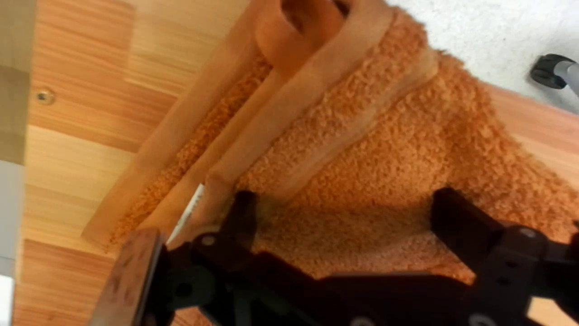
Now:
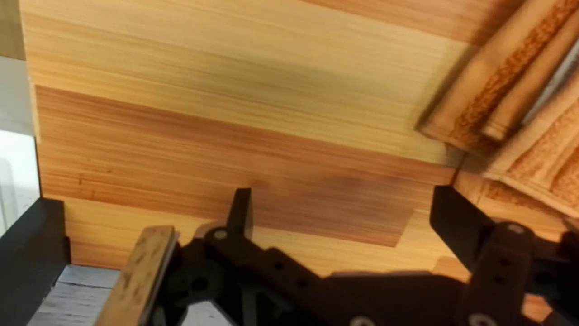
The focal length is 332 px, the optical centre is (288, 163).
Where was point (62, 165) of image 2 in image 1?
[36, 303]
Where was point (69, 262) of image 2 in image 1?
out of view
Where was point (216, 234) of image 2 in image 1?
on the gripper
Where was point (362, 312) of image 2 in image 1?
on the gripper
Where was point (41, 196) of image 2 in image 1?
out of view
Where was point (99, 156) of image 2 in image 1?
[73, 298]
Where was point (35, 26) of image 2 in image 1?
[31, 195]
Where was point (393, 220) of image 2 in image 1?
out of view
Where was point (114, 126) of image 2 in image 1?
[91, 275]
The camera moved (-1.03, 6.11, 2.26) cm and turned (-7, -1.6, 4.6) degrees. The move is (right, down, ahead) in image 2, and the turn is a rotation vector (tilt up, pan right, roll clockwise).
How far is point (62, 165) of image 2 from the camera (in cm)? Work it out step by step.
Same point in image 1: (36, 303)
Lens distortion: small
With the camera's turn undone = (36, 303) rotated by (7, 1.6, -4.6) degrees = (71, 273)
Shift in y = 273 - 165 = 108 px
Pixels from centre = 273 - 163 = 110 px
Depth = (focal length * move down - pixels from centre * move ahead) / shift = (332 * 6.11 - 110 * 2.26) / 108 = (2028.52 - 248.6) / 108 = 1779.92 / 108 = 16.5 cm
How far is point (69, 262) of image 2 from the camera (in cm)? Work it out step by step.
Same point in image 1: out of view, so can't triangulate
Depth by eye ~ 19.3 cm
